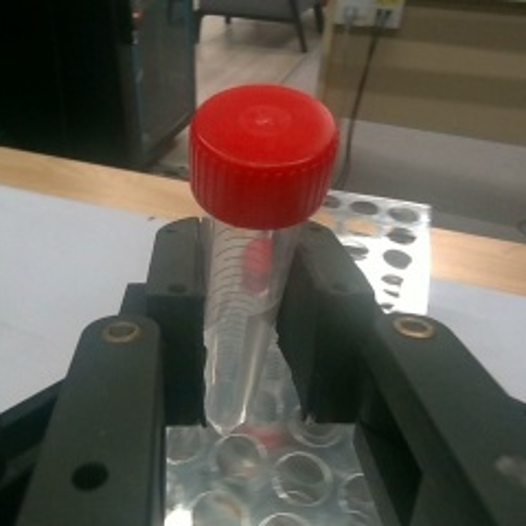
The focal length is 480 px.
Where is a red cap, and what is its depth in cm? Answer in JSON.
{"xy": [261, 128], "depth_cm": 5.7}
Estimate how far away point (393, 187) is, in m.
1.86
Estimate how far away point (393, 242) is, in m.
0.28
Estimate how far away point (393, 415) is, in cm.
6.9
